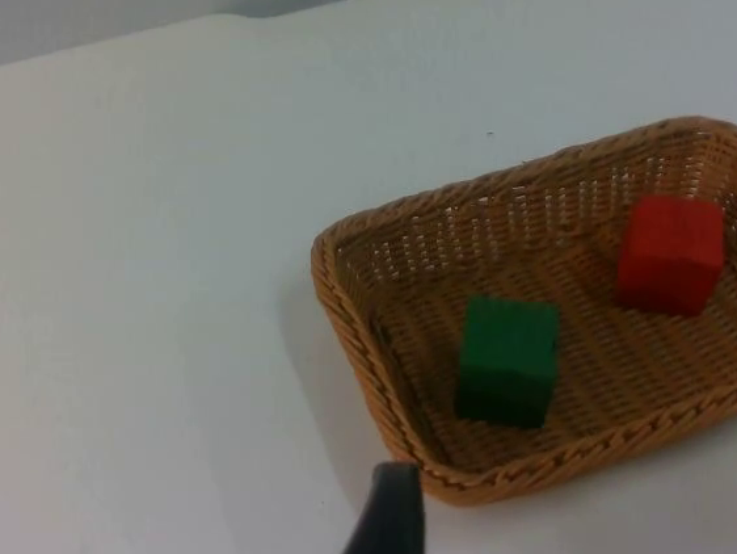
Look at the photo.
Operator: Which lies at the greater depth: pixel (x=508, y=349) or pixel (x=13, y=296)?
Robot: pixel (x=13, y=296)
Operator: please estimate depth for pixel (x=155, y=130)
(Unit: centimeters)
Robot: 63.9
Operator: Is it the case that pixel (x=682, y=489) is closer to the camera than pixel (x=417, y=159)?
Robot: yes
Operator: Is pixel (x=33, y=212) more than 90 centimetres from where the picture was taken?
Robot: no
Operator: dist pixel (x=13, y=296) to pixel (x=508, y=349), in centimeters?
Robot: 32.3
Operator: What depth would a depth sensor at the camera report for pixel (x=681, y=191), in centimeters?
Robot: 53.7
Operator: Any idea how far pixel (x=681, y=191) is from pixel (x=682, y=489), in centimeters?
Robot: 20.6
